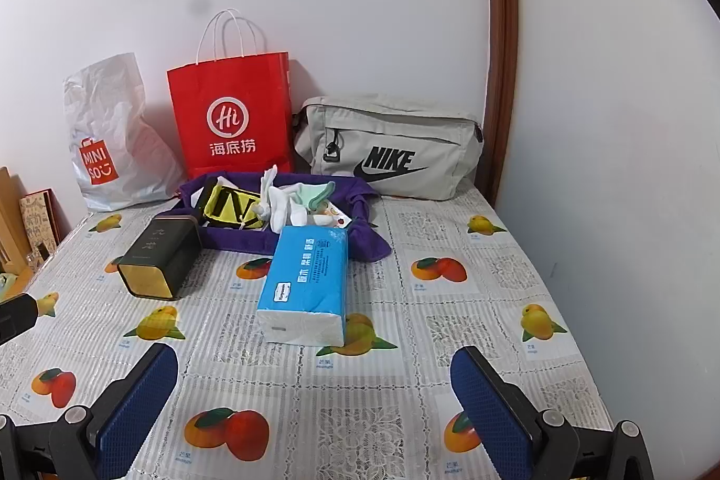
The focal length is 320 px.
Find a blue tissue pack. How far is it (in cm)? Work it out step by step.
Location: (303, 296)
Edge pixels: (265, 283), (345, 287)
Size in pixels = √((345 − 265)² + (287 − 283)²) = 80 px
Physical size ≈ 8.7 cm
Distance = focal length × physical size / size in pixels = 320 × 8.7 / 80 = 34.8 cm
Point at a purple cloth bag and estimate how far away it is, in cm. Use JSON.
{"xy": [367, 246], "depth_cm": 45.3}
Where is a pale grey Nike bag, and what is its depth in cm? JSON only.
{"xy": [411, 149], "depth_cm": 56.2}
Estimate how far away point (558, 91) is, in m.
0.438
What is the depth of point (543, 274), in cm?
57.2
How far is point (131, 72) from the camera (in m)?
0.477
